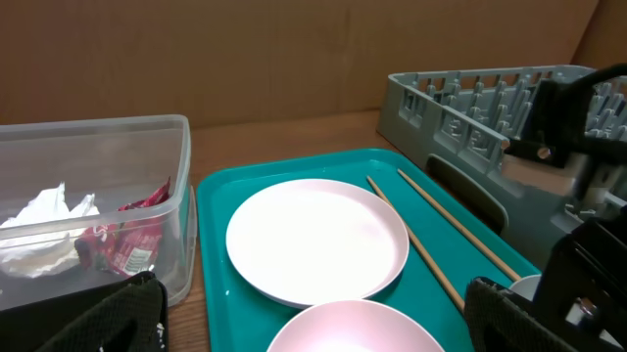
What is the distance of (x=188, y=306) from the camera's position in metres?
0.28

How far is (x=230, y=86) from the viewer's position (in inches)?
22.48

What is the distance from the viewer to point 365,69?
0.64m

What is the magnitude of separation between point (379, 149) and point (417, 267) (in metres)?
0.23

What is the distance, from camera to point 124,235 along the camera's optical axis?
22.6 centimetres

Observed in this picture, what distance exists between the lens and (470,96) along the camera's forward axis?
2.044ft

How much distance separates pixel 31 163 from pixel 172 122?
15.6 cm

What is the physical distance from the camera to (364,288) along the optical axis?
290mm

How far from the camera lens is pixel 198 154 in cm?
50.5

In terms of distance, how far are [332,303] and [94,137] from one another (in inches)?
12.26

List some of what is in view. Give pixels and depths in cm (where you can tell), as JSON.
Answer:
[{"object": "tub", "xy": [98, 186], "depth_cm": 37.6}, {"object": "rack", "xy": [470, 108]}, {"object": "plate", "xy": [318, 240], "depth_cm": 34.4}]

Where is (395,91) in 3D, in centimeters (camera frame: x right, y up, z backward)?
(13.8, 14.6, -54.2)

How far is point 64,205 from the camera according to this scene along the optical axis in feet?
1.03

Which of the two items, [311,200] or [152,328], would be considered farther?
[311,200]

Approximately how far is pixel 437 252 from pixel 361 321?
15.1 cm

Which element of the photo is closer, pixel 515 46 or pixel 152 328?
pixel 152 328

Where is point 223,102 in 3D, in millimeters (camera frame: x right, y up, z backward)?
(-166, 137, -582)
